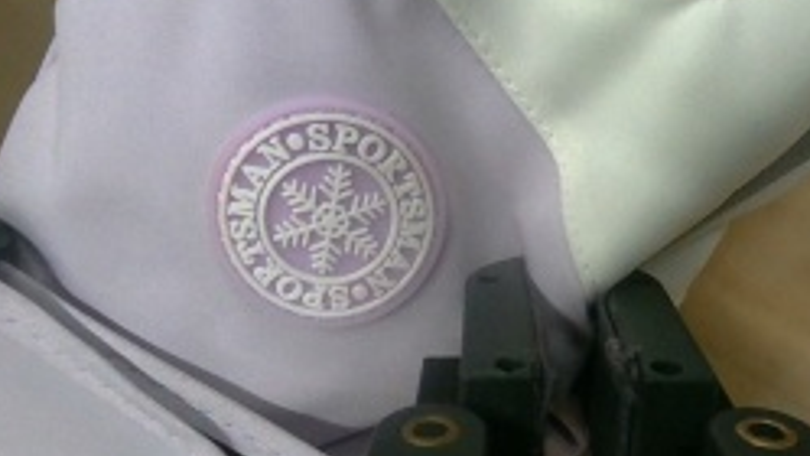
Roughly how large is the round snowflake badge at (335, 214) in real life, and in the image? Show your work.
True span ≈ 2.8 cm
Edge pixels: (219, 214), (440, 214)
Span in the image = 440 − 219 = 221 px
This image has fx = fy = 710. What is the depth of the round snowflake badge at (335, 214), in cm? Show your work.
Distance from the camera = focal length × true span / span in the image = 710 × 2.8 / 221 = 9.0 cm
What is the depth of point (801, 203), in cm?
19.0
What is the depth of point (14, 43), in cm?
21.5
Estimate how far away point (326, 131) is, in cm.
8.6
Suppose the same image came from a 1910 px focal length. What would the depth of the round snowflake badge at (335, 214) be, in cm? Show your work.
Distance from the camera = focal length × true span / span in the image = 1910 × 2.8 / 221 = 24.2 cm
